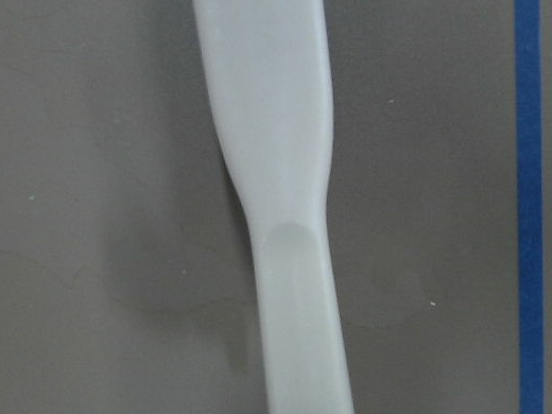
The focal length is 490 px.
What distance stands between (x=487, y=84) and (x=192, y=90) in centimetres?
11.9

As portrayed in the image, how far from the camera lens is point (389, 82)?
7.81 inches

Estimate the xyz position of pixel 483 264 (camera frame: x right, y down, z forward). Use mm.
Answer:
(86, 24, 204)

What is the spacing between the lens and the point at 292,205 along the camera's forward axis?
0.181m

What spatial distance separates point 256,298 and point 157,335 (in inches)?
1.77

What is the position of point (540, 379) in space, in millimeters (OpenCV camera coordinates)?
(111, 73, 207)

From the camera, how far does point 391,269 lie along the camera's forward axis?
204 millimetres

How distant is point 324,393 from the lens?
0.580ft

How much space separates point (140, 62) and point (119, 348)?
4.72 inches

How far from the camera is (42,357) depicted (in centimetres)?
20.8

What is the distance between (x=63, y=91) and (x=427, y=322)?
0.584ft

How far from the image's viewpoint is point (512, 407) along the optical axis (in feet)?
0.683

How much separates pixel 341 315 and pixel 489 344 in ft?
0.207

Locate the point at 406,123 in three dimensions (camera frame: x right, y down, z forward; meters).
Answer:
(0.053, -0.034, 0.200)

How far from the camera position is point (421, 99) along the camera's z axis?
19.9 cm

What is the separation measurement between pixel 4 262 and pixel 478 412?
210 mm

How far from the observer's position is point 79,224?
8.02 inches

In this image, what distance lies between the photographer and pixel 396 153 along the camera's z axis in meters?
0.200
